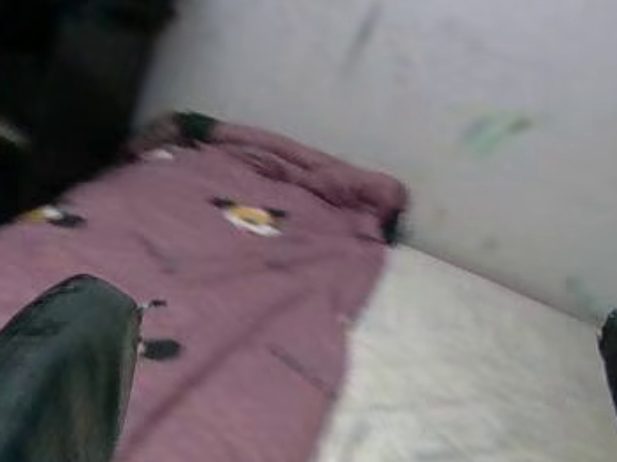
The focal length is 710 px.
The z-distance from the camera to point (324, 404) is 31.5 in.
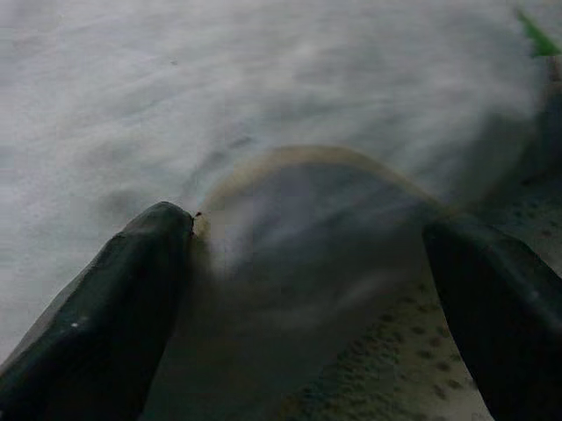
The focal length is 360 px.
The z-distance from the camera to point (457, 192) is 5.7 in.
